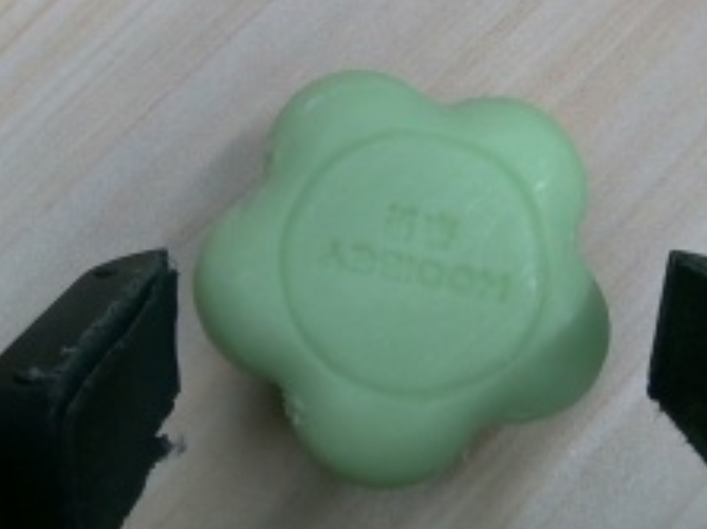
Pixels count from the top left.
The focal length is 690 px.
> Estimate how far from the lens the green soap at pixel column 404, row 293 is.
9.8 cm.
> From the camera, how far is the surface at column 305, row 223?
9.9 cm.
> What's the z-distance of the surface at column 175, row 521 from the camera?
13.0 cm.
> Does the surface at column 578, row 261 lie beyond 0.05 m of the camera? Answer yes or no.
Yes.
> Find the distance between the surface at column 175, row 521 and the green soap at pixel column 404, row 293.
6.8 cm.
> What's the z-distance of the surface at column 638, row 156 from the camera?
13.8 cm.
